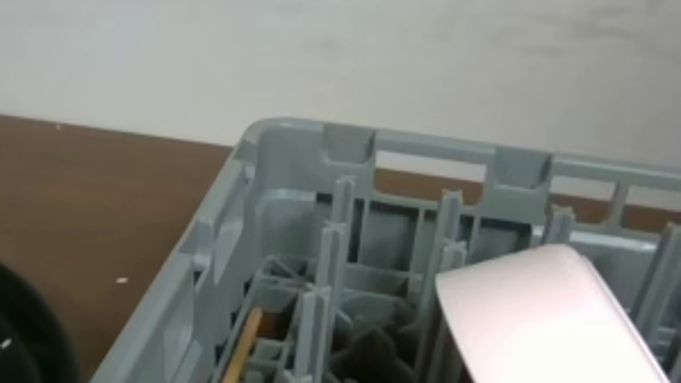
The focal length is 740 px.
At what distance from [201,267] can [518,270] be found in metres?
0.121

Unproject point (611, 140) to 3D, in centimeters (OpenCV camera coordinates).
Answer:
(21.1, -4.0, 61.5)

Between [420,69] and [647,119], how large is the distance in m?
0.179

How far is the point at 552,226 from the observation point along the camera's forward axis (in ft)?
1.404

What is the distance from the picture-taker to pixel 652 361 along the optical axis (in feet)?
0.821

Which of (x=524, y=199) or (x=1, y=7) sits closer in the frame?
(x=524, y=199)

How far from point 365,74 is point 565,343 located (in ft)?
1.296

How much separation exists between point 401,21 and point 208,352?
13.87 inches

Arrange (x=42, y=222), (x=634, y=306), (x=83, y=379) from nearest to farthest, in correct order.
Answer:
(x=83, y=379) → (x=634, y=306) → (x=42, y=222)

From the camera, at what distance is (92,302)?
418 millimetres

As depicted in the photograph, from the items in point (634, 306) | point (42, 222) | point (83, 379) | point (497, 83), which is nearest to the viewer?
point (83, 379)

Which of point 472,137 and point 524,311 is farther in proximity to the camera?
point 472,137

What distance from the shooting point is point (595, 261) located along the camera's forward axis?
1.412 ft

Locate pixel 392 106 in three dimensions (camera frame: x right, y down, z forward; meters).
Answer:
(0.041, -0.069, 0.620)

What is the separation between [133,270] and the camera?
0.454m

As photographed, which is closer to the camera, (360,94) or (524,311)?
(524,311)

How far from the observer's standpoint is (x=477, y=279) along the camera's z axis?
0.272m

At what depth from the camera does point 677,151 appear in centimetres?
61.4

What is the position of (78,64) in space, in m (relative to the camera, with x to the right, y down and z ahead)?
(-0.230, -0.111, 0.631)

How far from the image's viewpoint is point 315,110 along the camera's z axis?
2.059ft

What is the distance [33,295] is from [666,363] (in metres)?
0.334

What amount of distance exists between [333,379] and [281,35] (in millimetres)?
336

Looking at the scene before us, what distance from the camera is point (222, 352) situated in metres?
0.357
